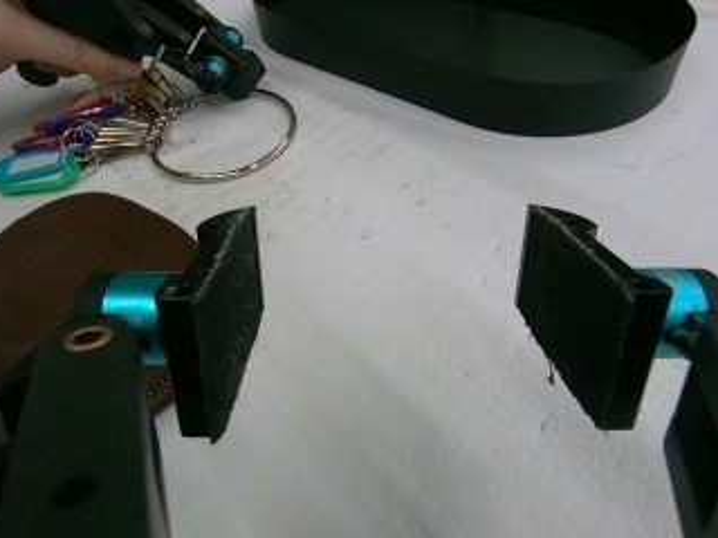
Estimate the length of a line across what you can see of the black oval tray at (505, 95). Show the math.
True size ≈ 19.8 cm
Edge pixels: (317, 68), (676, 68)
Size in the image = 676 − 317 = 359 px
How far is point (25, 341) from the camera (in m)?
0.160
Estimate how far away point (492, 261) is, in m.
0.197
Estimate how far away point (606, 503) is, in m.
0.135
